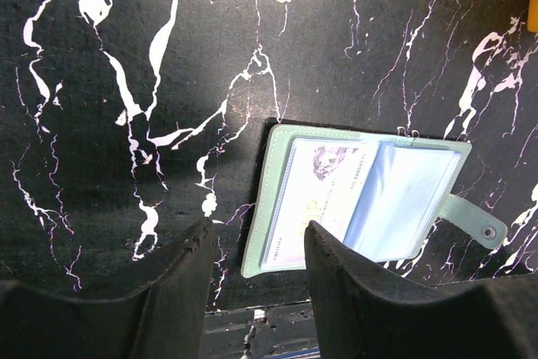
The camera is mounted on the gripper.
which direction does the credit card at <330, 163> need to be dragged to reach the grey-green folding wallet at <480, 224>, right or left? Right.
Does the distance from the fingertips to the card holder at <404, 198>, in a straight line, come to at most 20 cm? Yes.
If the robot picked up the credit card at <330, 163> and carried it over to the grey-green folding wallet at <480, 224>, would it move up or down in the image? Down.
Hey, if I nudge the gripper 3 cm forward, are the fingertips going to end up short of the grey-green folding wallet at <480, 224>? Yes.
